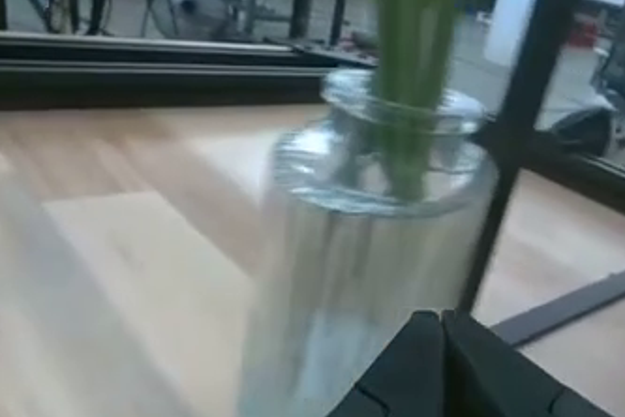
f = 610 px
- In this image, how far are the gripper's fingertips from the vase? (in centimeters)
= 3.4
